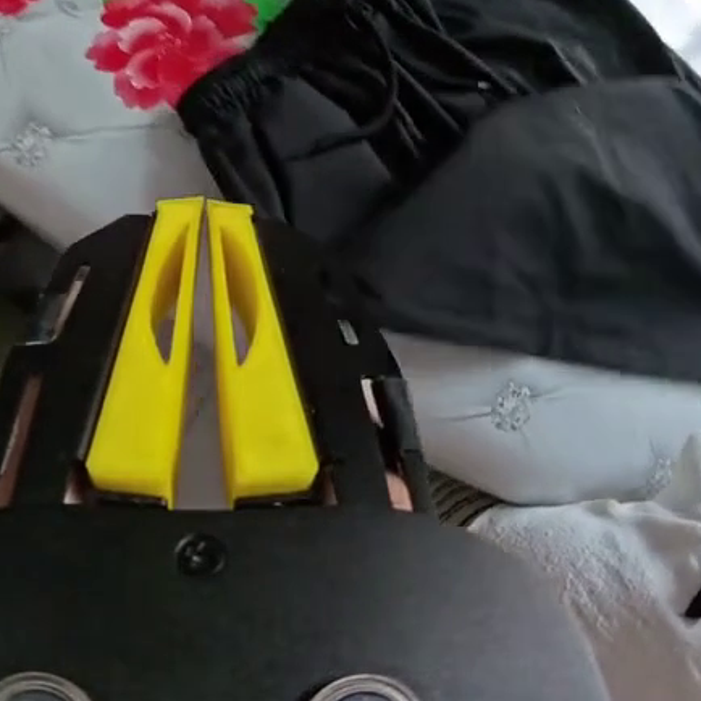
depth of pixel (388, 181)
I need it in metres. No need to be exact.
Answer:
Approximately 0.28 m.
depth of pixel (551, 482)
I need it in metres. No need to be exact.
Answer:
Approximately 0.35 m.
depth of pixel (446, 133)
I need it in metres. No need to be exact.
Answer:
Approximately 0.29 m.
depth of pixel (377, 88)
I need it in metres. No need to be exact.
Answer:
Approximately 0.27 m.
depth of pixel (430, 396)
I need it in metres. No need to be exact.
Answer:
Approximately 0.31 m.
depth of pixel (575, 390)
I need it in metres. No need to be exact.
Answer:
Approximately 0.34 m.
